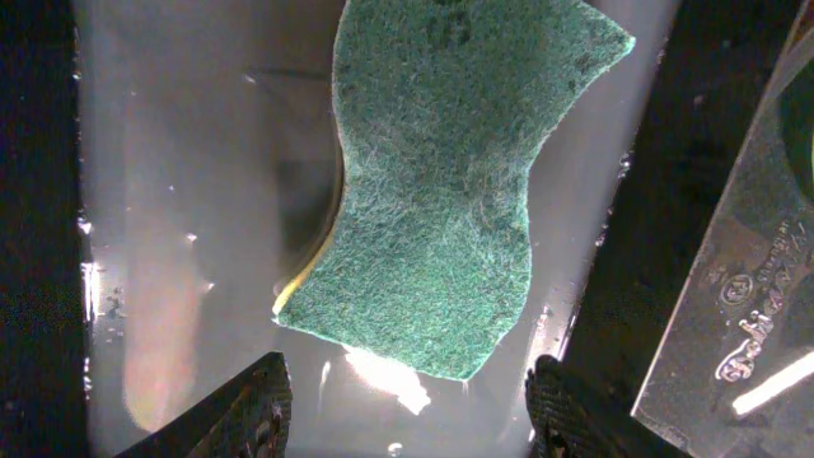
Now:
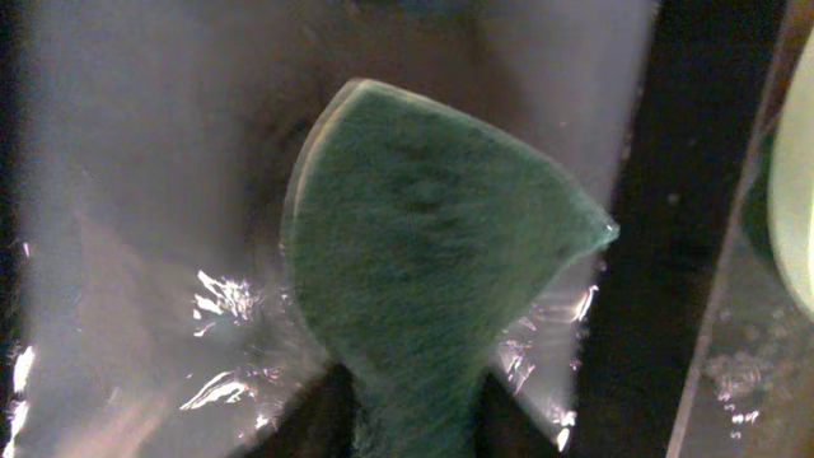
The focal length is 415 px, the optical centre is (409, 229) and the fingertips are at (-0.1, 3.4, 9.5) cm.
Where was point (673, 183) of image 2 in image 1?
[701, 85]
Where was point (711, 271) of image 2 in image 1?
[727, 174]
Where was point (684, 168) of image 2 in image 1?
[714, 69]
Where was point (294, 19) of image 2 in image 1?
out of view
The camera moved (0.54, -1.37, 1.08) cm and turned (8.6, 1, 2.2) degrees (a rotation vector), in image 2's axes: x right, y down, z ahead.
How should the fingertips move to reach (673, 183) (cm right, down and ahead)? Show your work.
In image 1: (701, 85)
Lens distortion: small
Without the rotation = (701, 85) rotated by (-8.6, -1, -2.2) degrees = (675, 143)
Shift in y = 143 - 183 = -40 px
Pixels from centre = 143 - 229 = -86 px
Depth = (focal length * move down - pixels from centre * move ahead) / shift = (415 * (-1.37) - (-86) * 1.08) / (-40) = (-568.55 - (-92.88)) / (-40) = -475.67 / (-40) = 11.9 cm
Right of the camera = (x - centre x) * depth / focal length = (673 - 409) * 11.9 / 415 = 7.6 cm
Down from the camera = (y - centre y) * depth / focal length = (183 - 229) * 11.9 / 415 = -1.3 cm
Offset = (right, down, depth) - fingertips = (7.6, -1.3, 11.9) - (-0.1, 3.4, 9.5) = (7.7, -4.7, 2.4) cm
Between the fingers? no
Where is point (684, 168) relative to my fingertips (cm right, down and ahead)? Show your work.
In image 1: (714, 69)
Lens distortion: small
Without the rotation = (714, 69) rotated by (-8.6, -1, -2.2) degrees = (685, 128)
Shift in y = 128 - 168 = -40 px
Pixels from centre = 128 - 229 = -101 px
Depth = (focal length * move down - pixels from centre * move ahead) / shift = (415 * (-1.37) - (-101) * 1.08) / (-40) = (-568.55 - (-109.08)) / (-40) = -459.47 / (-40) = 11.5 cm
Right of the camera = (x - centre x) * depth / focal length = (684 - 409) * 11.5 / 415 = 7.6 cm
Down from the camera = (y - centre y) * depth / focal length = (168 - 229) * 11.5 / 415 = -1.7 cm
Offset = (right, down, depth) - fingertips = (7.6, -1.7, 11.5) - (-0.1, 3.4, 9.5) = (7.7, -5.1, 2.0) cm
Between the fingers? no
